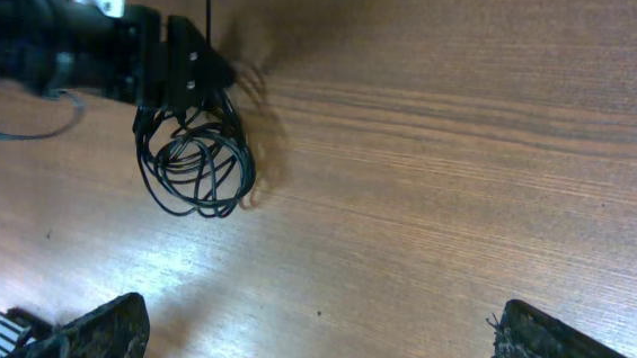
Need depth of point (494, 280) from the camera. Give it in meters.
Answer: 0.263 m
distance from camera to point (90, 125), in meters?
Answer: 0.470 m
How far away from the viewer does point (431, 266) sit, in meters?
Answer: 0.283 m
the depth at point (306, 300), in meters?
Answer: 0.336 m
what's the real distance point (258, 88) to point (178, 342)
Give it in meters.
Answer: 0.296 m
Say how far point (431, 266) is from point (306, 300). Give it in meters.
Answer: 0.120 m
